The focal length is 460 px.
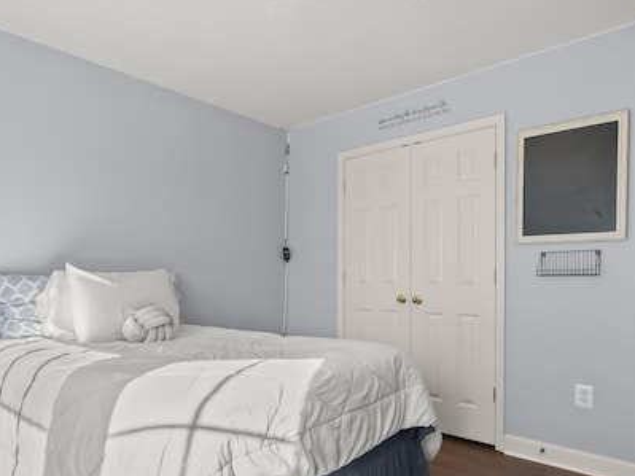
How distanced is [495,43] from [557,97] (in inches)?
19.9

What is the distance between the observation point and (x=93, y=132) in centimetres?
307

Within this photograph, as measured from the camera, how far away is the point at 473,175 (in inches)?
128

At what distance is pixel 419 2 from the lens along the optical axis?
249cm

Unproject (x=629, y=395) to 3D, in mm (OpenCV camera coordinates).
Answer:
(1736, 882, 2503)

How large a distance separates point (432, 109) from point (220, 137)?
1.67 meters

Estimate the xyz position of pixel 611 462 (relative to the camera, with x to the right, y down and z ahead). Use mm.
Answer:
(1665, 1272, 2500)

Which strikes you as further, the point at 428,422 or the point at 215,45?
the point at 215,45

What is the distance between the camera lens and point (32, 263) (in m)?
2.70

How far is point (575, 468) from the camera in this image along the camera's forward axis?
2.62m

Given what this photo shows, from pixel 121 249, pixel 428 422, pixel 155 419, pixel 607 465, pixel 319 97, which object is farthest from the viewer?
pixel 319 97

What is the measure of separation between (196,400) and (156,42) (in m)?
2.38

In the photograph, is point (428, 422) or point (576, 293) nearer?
point (428, 422)

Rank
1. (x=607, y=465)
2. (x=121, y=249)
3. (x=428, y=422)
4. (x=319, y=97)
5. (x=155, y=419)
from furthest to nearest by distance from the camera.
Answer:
(x=319, y=97) → (x=121, y=249) → (x=607, y=465) → (x=428, y=422) → (x=155, y=419)

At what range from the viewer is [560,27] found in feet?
9.02

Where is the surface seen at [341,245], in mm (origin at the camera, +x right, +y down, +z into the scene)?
(203, 84, 3987)

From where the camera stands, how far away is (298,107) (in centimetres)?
395

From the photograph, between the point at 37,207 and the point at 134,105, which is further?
the point at 134,105

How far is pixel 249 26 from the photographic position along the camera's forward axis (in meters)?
2.71

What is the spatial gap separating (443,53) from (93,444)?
2.87 metres

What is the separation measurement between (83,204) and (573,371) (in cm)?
320

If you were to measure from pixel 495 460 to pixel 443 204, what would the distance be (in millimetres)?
1757

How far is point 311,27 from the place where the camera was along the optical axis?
2738mm
